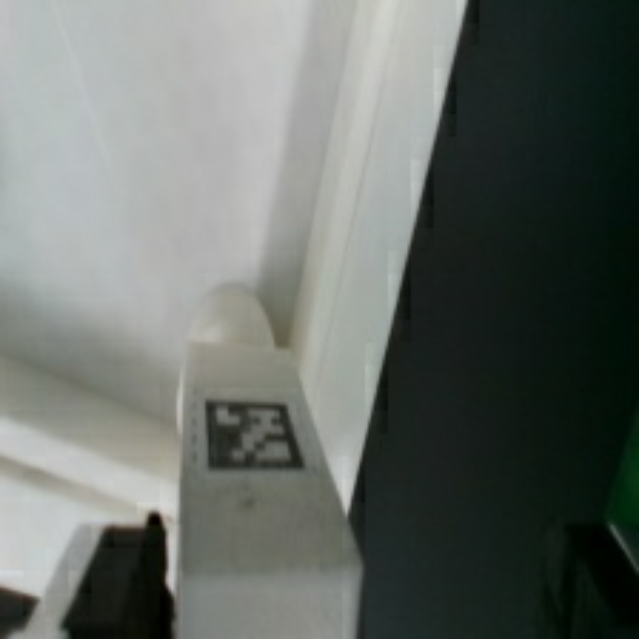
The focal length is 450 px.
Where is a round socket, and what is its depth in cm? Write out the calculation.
Location: (243, 309)
Endpoints: (199, 312), (267, 316)
Span in pixels = √((267 − 199)² + (316 − 312)²) = 68 px
Actual span ≈ 2.4 cm
Depth = focal length × actual span ÷ span in pixels = 450 × 2.4 ÷ 68 = 15.9 cm
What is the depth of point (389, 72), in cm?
14.0
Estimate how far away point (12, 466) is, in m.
0.132
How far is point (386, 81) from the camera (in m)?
0.141
